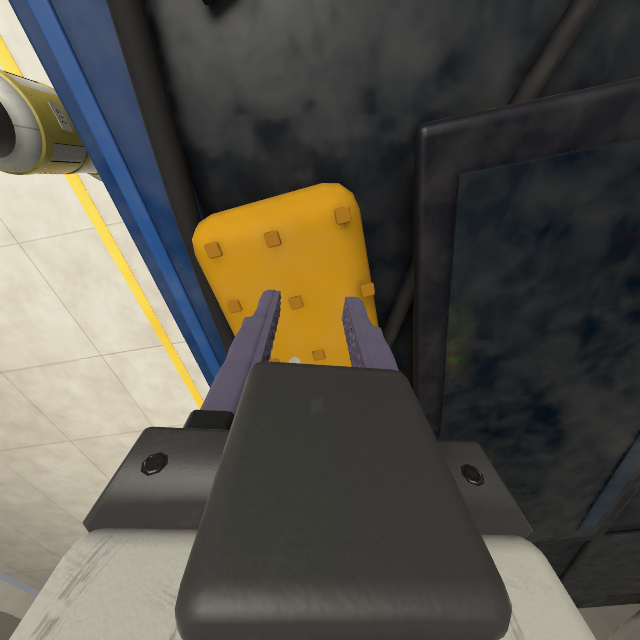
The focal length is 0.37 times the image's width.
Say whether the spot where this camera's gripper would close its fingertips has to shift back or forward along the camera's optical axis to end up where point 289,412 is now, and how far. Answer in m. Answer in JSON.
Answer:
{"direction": "back", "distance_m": 0.129}

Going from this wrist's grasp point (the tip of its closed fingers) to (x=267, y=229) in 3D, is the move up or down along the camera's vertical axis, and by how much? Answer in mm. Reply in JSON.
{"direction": "up", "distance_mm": 85}

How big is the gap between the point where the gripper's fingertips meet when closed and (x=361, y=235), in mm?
159

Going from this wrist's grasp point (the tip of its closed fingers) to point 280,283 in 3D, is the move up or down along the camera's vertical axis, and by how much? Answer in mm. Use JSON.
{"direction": "up", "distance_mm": 33}

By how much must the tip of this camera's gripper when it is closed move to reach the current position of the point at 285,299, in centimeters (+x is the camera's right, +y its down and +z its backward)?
(-3.6, -1.5, -14.1)

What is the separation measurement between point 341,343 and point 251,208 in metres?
0.193

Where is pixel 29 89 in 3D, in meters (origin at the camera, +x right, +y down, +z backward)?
(-0.497, -0.394, -0.443)

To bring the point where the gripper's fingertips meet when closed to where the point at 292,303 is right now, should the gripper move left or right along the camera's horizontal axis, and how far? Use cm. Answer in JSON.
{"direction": "left", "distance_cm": 2.8}

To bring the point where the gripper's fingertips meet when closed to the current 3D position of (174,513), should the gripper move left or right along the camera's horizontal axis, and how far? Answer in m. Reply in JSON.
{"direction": "left", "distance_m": 0.020}

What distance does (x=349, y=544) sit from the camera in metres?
0.026

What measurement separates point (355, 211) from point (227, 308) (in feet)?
0.615

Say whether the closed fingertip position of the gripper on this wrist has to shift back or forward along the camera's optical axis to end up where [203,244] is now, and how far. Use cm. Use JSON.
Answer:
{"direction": "forward", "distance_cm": 11.3}

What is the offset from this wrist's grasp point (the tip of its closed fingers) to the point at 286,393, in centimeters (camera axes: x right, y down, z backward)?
(-0.1, 2.2, 12.5)

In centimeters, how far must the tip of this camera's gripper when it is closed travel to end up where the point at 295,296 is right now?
14.2

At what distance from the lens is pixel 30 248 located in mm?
1104

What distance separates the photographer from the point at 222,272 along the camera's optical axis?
0.292 metres

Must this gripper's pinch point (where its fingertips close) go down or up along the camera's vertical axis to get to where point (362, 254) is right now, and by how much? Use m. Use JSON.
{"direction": "up", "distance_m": 0.066}

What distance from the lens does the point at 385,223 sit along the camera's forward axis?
0.340 metres

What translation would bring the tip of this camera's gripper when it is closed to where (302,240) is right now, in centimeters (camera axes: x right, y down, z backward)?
(-1.4, -7.5, -10.8)

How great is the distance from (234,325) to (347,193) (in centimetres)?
20.5
